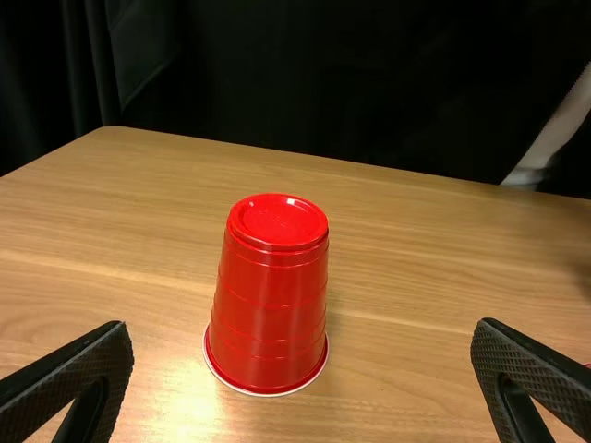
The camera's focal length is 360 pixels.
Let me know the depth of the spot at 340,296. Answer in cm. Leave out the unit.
33.3
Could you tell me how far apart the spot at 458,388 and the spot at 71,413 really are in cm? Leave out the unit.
27.3
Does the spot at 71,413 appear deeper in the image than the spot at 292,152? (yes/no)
No
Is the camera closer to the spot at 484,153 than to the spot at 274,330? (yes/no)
No
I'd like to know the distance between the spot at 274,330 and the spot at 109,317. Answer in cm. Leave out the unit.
14.9
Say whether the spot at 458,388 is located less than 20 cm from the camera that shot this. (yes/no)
No
